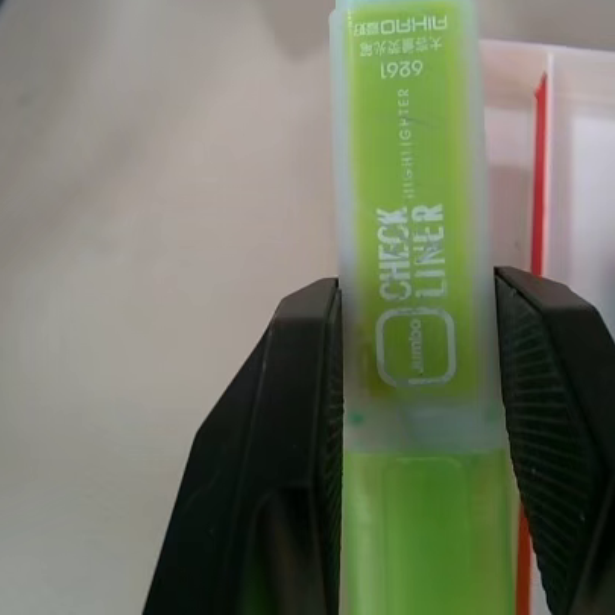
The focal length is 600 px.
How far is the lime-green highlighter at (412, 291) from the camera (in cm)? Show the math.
Actual size ≈ 2.3 cm
Opposite edges: (343, 293), (493, 290)
Apparent size = √((493 - 343)² + (293 - 290)²) = 150 px
Depth = focal length · actual size / apparent size = 600 · 2.3 / 150 = 9.2 cm
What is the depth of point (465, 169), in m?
0.093
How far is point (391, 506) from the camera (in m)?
0.090
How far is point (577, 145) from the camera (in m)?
0.156
